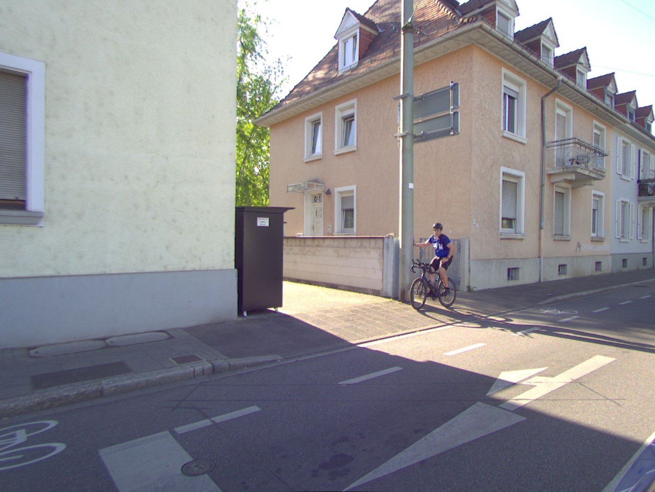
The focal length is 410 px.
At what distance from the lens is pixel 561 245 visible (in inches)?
634

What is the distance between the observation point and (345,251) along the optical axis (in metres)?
11.2

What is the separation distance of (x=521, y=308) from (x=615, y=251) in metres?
14.6

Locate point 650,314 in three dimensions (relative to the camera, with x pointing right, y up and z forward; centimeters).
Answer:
(694, -141, 858)

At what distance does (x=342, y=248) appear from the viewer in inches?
446

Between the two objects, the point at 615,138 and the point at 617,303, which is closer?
the point at 617,303

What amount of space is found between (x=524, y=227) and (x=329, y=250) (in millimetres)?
7259

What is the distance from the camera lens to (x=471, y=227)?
39.6 ft

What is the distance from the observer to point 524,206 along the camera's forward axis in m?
14.1

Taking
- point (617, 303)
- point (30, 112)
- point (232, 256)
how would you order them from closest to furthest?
point (30, 112) < point (232, 256) < point (617, 303)

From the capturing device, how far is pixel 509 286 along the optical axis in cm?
1275

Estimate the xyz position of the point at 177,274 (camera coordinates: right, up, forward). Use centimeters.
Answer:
(-241, -45, 659)

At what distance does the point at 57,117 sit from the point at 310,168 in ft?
43.1

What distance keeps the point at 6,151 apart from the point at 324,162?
13.0 m

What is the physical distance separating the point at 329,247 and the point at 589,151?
11.0m

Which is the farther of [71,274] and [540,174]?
[540,174]

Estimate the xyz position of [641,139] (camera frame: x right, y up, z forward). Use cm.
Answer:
(1788, 585, 2269)

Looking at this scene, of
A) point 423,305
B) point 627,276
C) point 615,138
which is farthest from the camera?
point 615,138

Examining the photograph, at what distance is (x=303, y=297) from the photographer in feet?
31.8

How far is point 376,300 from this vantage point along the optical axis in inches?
366

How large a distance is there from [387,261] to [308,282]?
3.48 metres

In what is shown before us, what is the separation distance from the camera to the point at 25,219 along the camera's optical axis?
5345 millimetres

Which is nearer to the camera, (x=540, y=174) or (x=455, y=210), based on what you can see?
(x=455, y=210)
